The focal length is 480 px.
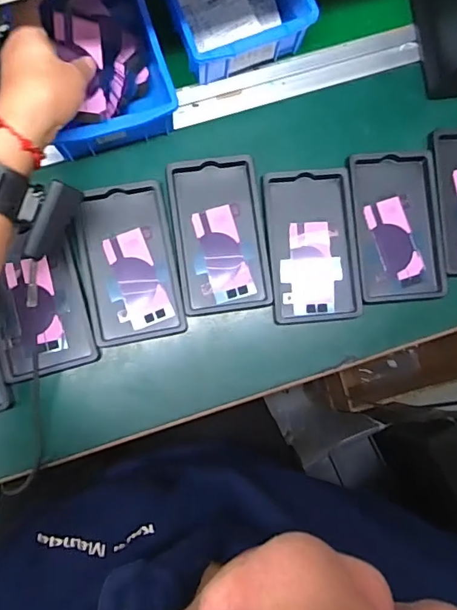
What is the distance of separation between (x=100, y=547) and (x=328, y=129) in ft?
1.53

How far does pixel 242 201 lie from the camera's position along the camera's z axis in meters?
0.51

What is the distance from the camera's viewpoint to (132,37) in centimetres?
49.7

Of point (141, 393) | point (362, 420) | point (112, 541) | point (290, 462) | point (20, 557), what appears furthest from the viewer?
point (362, 420)

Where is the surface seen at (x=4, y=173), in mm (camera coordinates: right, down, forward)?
(-167, -98, 358)

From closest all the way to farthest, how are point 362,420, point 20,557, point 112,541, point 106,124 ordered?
point 20,557
point 112,541
point 106,124
point 362,420

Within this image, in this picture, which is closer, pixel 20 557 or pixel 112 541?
pixel 20 557

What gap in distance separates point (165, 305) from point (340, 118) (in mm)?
287

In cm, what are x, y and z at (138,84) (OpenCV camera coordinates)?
(-9.5, -23.2, 50.4)

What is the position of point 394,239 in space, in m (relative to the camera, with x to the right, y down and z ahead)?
(0.181, -0.071, 0.520)

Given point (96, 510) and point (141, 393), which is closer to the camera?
point (96, 510)

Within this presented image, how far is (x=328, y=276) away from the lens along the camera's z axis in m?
0.52

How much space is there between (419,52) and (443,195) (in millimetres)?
165

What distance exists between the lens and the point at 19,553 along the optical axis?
25.8 cm

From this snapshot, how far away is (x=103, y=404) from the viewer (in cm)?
48.7

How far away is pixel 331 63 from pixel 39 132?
333 millimetres

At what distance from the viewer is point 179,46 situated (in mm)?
504

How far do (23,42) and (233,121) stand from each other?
233 millimetres

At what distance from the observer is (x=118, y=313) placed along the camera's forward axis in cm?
49.1

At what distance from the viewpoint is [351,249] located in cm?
50.8

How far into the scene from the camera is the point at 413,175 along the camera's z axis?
0.53 meters

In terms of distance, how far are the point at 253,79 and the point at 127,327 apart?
305mm

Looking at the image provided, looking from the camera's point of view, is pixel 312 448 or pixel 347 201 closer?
pixel 347 201
